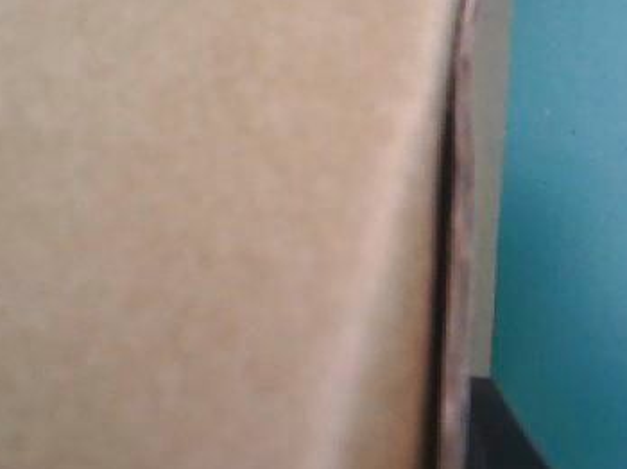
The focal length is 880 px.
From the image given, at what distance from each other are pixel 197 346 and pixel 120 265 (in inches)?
0.42

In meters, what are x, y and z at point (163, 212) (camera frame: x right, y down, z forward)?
(-0.013, -0.002, 0.079)

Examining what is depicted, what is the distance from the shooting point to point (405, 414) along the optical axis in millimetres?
84

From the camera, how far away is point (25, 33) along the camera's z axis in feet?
0.30

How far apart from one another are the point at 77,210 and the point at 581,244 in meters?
0.19

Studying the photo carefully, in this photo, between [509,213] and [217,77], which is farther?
[509,213]

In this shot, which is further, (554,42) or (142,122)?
(554,42)

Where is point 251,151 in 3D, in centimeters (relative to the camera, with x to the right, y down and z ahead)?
(-0.6, -0.8, 8.2)

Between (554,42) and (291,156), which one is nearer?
(291,156)

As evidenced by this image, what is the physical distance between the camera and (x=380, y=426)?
75mm

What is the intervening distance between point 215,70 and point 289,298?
2.6cm

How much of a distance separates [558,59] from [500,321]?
0.08 meters

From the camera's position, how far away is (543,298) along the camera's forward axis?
0.805ft

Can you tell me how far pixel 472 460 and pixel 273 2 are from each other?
0.05 m

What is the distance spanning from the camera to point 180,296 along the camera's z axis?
0.07m

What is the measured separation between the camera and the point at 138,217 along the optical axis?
0.08m

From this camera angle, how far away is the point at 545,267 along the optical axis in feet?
0.81

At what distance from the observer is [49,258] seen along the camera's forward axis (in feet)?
0.26

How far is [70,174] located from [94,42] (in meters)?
0.02

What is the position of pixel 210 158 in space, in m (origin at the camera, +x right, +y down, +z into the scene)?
(-0.009, -0.007, 0.082)

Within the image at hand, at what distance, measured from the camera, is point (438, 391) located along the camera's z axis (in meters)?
0.10
